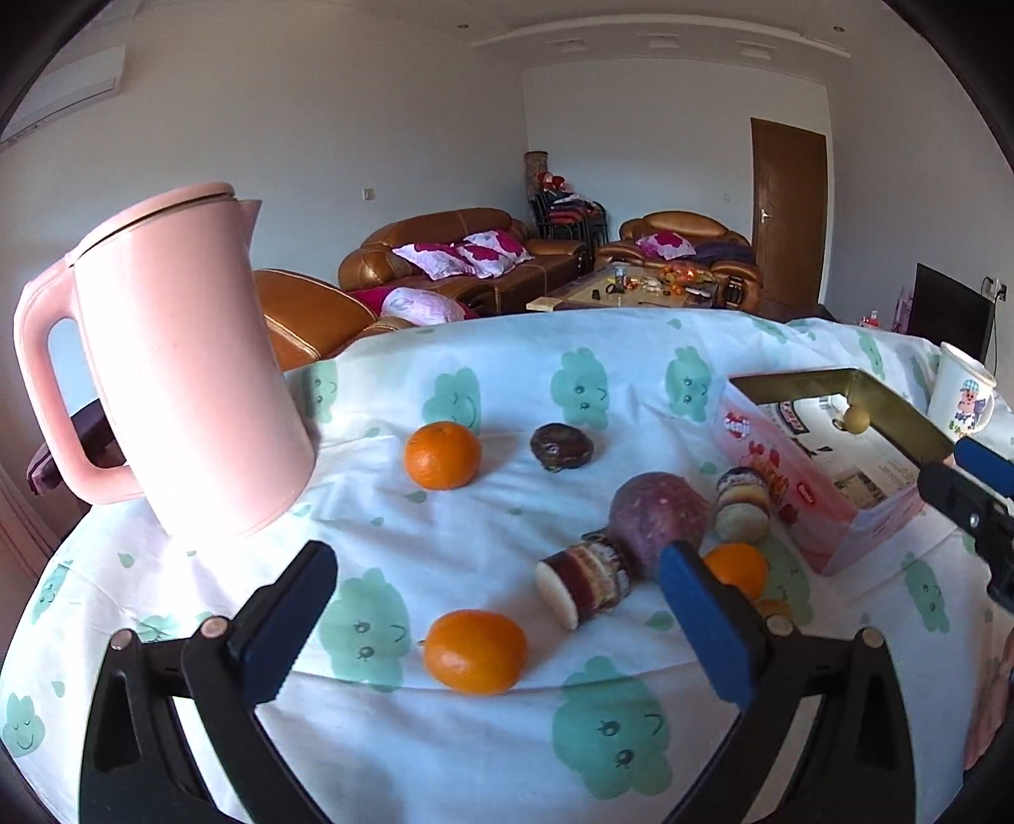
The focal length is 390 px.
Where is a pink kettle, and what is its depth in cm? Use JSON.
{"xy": [172, 362], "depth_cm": 15.0}
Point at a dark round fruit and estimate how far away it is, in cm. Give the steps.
Location: (561, 447)
Endpoints: (532, 451), (592, 441)
Apparent span = √((592 − 532)² + (451 − 441)²) = 61 px
True span ≈ 4.0 cm
Distance = focal length × true span ÷ apparent span = 390 × 4.0 ÷ 61 = 25.6 cm
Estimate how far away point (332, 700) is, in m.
0.127
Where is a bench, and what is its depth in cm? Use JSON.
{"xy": [482, 748], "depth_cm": 11.1}
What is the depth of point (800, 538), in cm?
16.7
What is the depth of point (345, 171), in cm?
206.3
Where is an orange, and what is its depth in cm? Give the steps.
Location: (442, 455)
Endpoints: (404, 456), (482, 456)
Apparent span = 482 − 404 = 78 px
True span ≈ 4.8 cm
Distance = focal length × true span ÷ apparent span = 390 × 4.8 ÷ 78 = 24.0 cm
